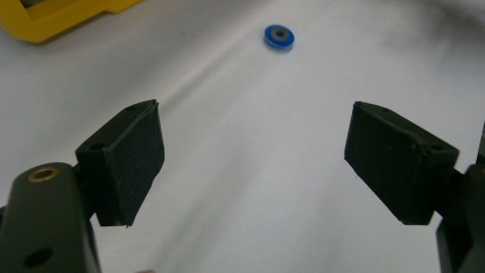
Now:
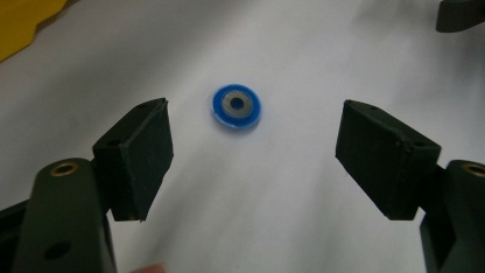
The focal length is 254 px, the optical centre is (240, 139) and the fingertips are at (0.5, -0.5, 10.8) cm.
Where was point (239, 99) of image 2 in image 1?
[281, 32]
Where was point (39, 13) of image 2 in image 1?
out of view
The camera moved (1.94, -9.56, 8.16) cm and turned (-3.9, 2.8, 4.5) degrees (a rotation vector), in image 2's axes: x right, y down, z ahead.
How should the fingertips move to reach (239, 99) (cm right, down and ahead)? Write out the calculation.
Same point in image 1: (281, 32)
Lens distortion: small
Corrected for the turn = (281, 32) rotated by (3.9, -2.8, -4.5) degrees = (260, 9)
Disparity in y = 9 − 99 = -90 px
Pixels from centre = 9 − 139 = -130 px
Depth = (focal length × move down − pixels from centre × move ahead) / disparity = (254 × (-9.56) − (-130) × 8.16) / (-90) = (-2428.24 − (-1060.8)) / (-90) = -1367.44 / (-90) = 15.2 cm
Right of the camera = (x − centre x) × depth / focal length = (239 − 240) × 15.2 / 254 = -0.1 cm
Down from the camera = (y − centre y) × depth / focal length = (99 − 139) × 15.2 / 254 = -2.4 cm
Offset = (right, down, depth) − fingertips = (-0.1, -2.4, 15.2) − (0.5, -0.5, 10.8) = (-0.6, -1.9, 4.4) cm
Would the fingertips close on that exact spot? no
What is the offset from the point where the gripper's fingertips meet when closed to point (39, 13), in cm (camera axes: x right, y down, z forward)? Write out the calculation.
Same point in image 1: out of view, so can't triangulate
Estimated depth ≈ 14.3 cm
Right of the camera ≈ -11.5 cm
Down from the camera ≈ -7.2 cm
Offset = (right, down, depth) − fingertips = (-11.5, -7.2, 14.3) − (0.5, -0.5, 10.8) = (-12.0, -6.7, 3.5) cm
Would the fingertips close on that exact spot? no
